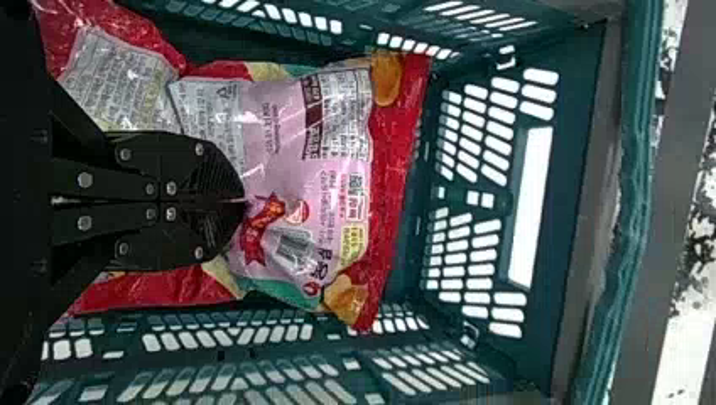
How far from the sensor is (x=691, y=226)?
1.729 meters

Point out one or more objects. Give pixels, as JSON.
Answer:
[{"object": "grey label", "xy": [122, 80]}]

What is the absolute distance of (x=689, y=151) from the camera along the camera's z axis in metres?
1.656

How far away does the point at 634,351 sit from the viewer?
66.17 inches

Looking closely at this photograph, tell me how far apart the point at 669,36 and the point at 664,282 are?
1.099 m

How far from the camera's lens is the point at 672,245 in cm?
169.6

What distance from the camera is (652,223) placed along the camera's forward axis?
1624mm

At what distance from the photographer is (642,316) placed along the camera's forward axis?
5.494 feet

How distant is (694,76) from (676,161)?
1.232ft

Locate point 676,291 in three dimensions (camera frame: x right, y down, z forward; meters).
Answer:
(1.530, 0.436, 1.746)

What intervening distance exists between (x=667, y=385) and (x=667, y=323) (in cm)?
33.9

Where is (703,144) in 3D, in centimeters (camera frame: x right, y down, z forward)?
(160.1, -26.3, 168.6)

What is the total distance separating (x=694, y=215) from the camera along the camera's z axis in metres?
1.729

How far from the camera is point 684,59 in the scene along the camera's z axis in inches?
61.67
